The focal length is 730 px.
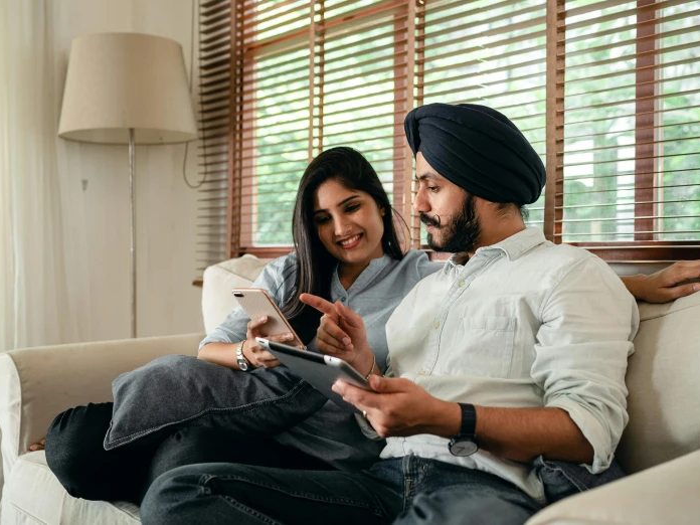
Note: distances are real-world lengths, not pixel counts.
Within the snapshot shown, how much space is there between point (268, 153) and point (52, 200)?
0.86m

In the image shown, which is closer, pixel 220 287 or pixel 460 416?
pixel 460 416

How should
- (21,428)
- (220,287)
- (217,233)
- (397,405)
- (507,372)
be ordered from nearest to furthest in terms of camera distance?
(397,405), (507,372), (21,428), (220,287), (217,233)

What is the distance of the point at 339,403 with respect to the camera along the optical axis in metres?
1.39

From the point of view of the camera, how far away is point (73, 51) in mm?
2712

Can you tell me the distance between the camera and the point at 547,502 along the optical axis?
120cm

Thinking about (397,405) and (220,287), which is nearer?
(397,405)

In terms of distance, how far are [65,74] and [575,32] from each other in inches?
77.3

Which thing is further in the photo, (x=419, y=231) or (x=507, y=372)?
(x=419, y=231)

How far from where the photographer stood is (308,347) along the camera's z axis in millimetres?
1763

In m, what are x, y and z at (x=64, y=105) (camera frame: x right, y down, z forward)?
(-1.06, -0.58, 2.68)

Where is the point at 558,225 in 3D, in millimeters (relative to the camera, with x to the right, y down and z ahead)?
(568, -100, 1995)

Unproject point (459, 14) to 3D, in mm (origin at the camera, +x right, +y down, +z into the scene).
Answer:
(328, -746, 2198)

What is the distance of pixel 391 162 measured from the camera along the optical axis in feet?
8.36

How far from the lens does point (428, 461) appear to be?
51.3 inches

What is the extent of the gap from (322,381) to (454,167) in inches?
21.3

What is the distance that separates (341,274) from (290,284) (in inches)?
5.5

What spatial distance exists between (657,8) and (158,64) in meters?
1.74

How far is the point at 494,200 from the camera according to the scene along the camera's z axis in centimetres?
150

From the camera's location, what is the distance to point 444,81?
220 cm

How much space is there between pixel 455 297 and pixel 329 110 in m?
1.43

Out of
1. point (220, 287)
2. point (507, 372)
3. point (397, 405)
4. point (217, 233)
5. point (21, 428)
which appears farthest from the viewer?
point (217, 233)

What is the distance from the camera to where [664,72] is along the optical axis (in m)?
1.86
